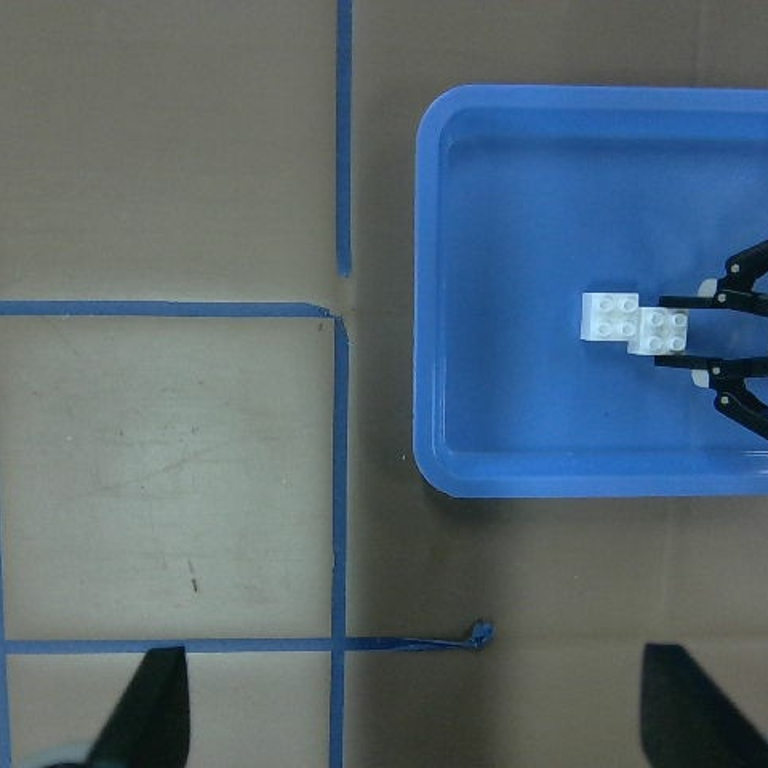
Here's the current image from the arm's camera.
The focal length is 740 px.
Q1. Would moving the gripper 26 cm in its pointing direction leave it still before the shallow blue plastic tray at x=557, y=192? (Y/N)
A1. Y

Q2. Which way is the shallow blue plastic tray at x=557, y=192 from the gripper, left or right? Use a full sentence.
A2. To grasp the shallow blue plastic tray at x=557, y=192, the jaws have to slide right.

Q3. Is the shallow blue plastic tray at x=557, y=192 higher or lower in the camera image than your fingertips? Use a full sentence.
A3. The shallow blue plastic tray at x=557, y=192 is higher in the camera image.

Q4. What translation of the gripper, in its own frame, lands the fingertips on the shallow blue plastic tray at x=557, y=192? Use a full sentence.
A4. Move the gripper 11.8 cm right, 14.9 cm up and 36.3 cm forward.

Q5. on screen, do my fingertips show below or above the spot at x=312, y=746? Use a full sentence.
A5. The fingertips appear above the spot at x=312, y=746 in the photo.

